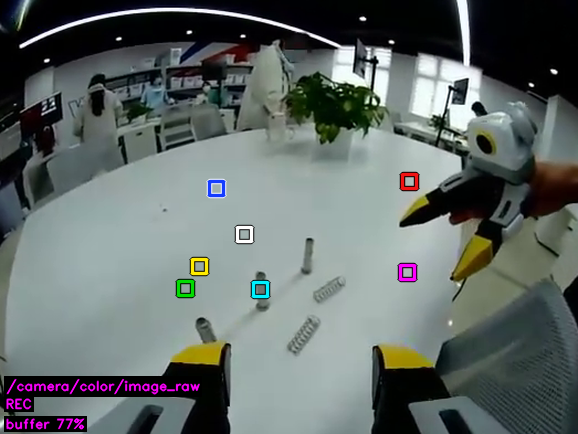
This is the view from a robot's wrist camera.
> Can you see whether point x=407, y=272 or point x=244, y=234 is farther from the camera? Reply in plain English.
That would be point x=244, y=234.
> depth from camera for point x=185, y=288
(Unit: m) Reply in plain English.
Close to 0.303 m.
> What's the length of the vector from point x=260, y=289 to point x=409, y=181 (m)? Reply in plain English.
They're about 0.689 m apart.
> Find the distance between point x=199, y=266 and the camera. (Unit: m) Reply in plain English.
Somewhere near 0.345 m.
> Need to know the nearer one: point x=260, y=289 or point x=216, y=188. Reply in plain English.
The closer one is point x=260, y=289.
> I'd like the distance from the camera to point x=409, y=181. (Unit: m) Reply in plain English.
The camera is 0.736 m from point x=409, y=181.
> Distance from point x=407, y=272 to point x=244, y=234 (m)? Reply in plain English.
Approximately 0.295 m.
